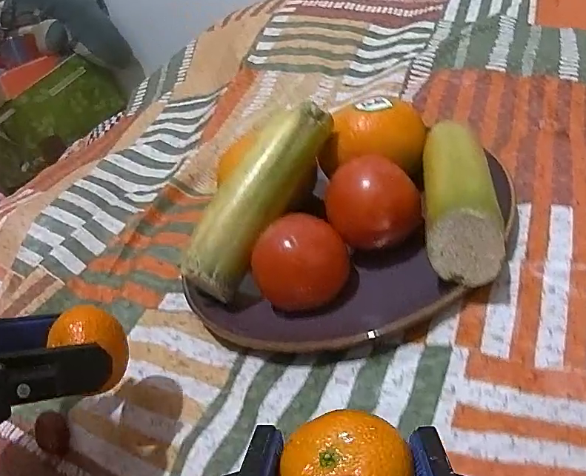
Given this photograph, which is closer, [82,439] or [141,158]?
[82,439]

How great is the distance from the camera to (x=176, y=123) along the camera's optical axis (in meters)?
0.501

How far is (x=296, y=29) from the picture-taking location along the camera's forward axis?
0.490 metres

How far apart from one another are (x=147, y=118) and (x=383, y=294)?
1.397 feet

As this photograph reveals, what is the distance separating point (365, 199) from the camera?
21.5 centimetres

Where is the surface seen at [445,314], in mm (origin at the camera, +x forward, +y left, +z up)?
(187, -65, -32)

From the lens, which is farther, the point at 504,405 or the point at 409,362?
the point at 409,362

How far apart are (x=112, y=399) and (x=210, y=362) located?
5.8 cm

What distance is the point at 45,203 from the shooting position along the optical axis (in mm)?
403

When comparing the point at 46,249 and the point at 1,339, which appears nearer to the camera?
the point at 1,339

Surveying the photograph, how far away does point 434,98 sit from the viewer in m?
0.348

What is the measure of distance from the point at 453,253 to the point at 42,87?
5.087 feet

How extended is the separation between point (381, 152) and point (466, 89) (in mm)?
157

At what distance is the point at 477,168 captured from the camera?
19.5 cm

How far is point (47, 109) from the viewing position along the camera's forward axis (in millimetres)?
1337

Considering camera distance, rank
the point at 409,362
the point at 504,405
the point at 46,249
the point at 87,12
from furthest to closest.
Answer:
the point at 87,12 → the point at 46,249 → the point at 409,362 → the point at 504,405

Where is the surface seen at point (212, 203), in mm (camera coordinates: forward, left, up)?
(237, 41, 19)

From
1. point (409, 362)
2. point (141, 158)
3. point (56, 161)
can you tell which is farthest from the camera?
point (56, 161)

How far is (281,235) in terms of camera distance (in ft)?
0.708

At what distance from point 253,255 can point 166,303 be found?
79 mm

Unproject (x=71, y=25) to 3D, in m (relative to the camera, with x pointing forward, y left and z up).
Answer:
(1.343, 0.771, 0.772)

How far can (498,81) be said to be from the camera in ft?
1.118

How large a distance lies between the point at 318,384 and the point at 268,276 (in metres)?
0.057
